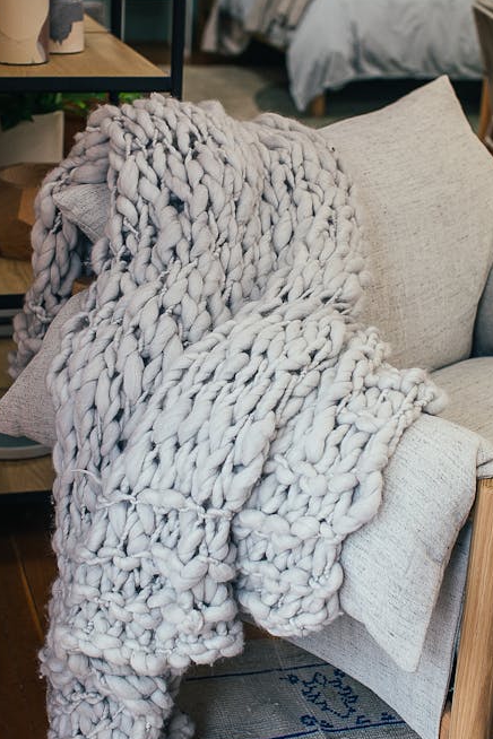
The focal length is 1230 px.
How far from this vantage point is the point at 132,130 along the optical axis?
62.1 inches

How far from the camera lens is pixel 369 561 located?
136 centimetres

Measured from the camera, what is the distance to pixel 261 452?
4.47 ft

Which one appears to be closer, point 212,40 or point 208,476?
point 208,476

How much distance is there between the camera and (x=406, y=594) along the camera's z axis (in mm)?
1333

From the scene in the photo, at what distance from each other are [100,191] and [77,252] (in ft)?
0.41

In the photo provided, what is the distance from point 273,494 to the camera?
54.7 inches

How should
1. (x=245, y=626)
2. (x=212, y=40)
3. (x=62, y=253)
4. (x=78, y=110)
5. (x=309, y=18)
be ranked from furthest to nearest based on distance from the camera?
(x=212, y=40), (x=309, y=18), (x=78, y=110), (x=245, y=626), (x=62, y=253)

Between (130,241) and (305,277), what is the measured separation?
0.74 feet

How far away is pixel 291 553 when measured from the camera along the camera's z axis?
138cm

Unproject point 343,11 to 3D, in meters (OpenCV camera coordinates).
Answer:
(0.46, -1.70, 5.78)

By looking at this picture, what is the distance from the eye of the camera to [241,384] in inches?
55.7

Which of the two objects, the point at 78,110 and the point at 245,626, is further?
the point at 78,110

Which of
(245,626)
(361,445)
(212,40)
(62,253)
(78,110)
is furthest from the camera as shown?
(212,40)

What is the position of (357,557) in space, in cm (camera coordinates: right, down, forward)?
(12, 21, 136)

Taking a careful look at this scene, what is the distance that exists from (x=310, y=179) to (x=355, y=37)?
4394 millimetres

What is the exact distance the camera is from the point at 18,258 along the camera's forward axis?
7.54 ft

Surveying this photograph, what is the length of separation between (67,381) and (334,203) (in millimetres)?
439

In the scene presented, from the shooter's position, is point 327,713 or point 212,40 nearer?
point 327,713

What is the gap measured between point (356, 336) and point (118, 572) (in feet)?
1.33

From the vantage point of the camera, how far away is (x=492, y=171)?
207 cm

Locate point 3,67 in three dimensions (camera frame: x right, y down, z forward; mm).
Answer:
(-406, -506, 2051)

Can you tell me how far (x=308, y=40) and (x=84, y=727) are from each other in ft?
15.3
